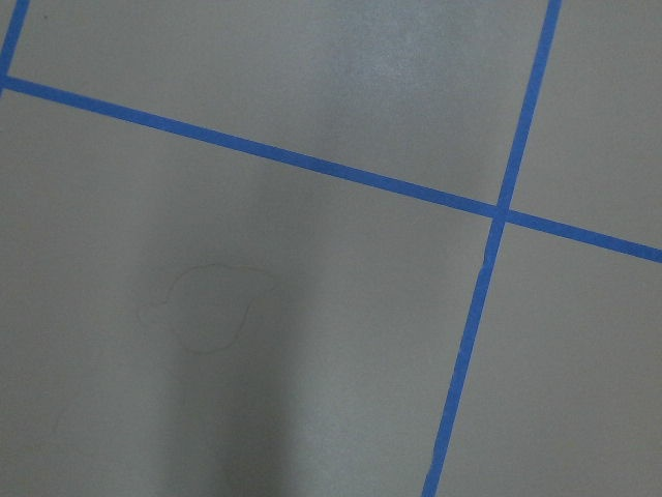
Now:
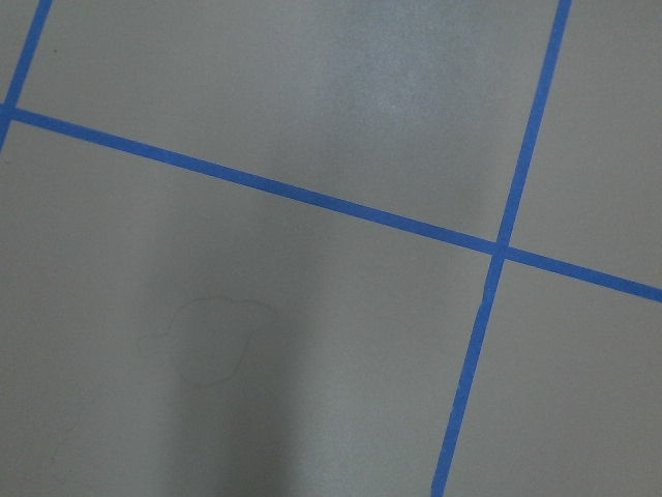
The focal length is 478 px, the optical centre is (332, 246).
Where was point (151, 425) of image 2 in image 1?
[152, 393]
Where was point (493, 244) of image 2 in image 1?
[494, 208]
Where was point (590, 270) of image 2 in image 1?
[591, 233]
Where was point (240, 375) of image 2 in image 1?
[240, 342]
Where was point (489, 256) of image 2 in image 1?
[490, 219]
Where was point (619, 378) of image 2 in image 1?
[620, 340]
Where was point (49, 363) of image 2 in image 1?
[48, 333]
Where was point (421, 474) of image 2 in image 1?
[423, 438]
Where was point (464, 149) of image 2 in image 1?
[464, 112]
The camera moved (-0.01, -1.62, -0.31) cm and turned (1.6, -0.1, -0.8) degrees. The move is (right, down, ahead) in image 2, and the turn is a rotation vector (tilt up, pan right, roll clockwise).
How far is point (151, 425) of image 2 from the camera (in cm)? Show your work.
Same point in image 1: (152, 393)
Lens distortion: small
With the camera's turn undone = (152, 393) rotated by (-1.6, 0.1, 0.8) degrees = (149, 405)
Shift in y = 405 - 425 = -20 px
Pixels from centre = 405 - 246 = 159 px
Depth = (focal length * move down - pixels from centre * move ahead) / shift = (478 * (-1.62) - 159 * (-0.31)) / (-20) = (-774.36 - (-49.29)) / (-20) = -725.07 / (-20) = 36.3 cm
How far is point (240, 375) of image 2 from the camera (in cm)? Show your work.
Same point in image 1: (240, 342)
Lens distortion: small
With the camera's turn undone = (240, 342) rotated by (-1.6, 0.1, 0.8) degrees = (239, 355)
Shift in y = 355 - 375 = -20 px
Pixels from centre = 355 - 246 = 109 px
Depth = (focal length * move down - pixels from centre * move ahead) / shift = (478 * (-1.62) - 109 * (-0.31)) / (-20) = (-774.36 - (-33.79)) / (-20) = -740.57 / (-20) = 37.0 cm
